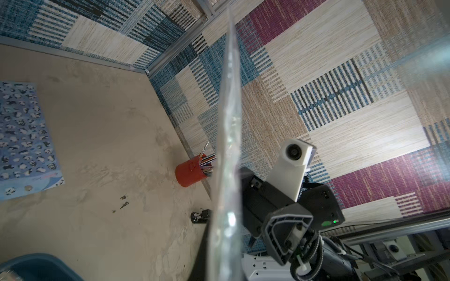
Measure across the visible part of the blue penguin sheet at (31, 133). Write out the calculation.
Physical span ≈ 22.7 cm
Endpoints: (31, 83), (31, 193)
Apparent span = 193 − 83 = 110 px
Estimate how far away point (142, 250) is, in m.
0.40
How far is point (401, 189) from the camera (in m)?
0.57
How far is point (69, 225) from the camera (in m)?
0.30
